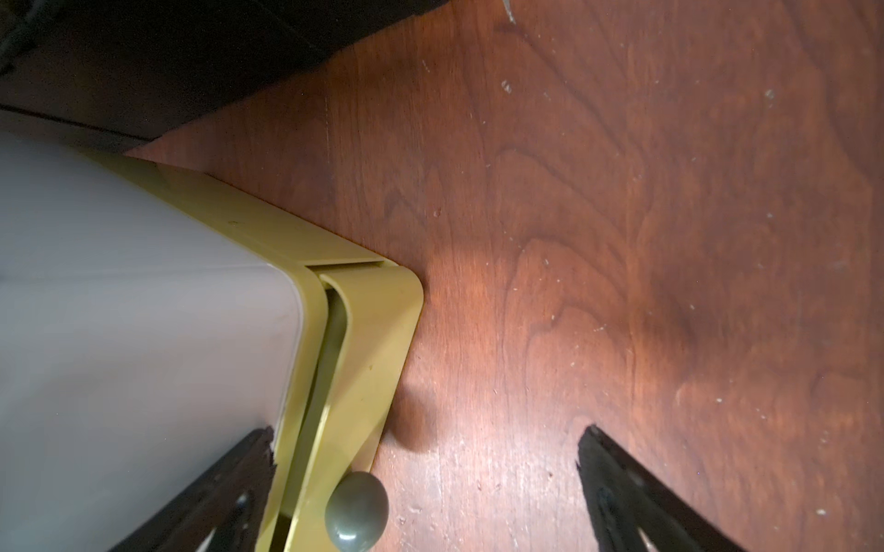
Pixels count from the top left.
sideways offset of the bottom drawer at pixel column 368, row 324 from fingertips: left by 0.9 in
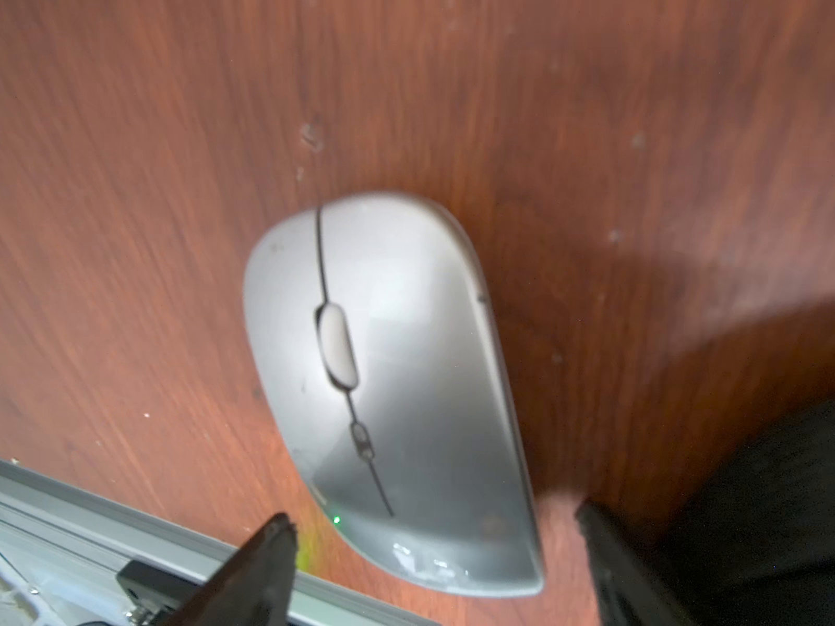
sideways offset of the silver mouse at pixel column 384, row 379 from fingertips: left by 0.5 in
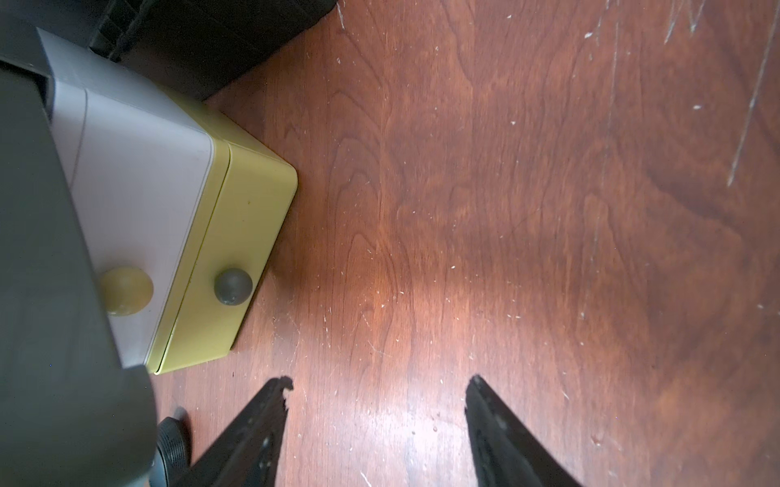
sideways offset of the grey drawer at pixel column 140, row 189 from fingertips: left by 5.5 in
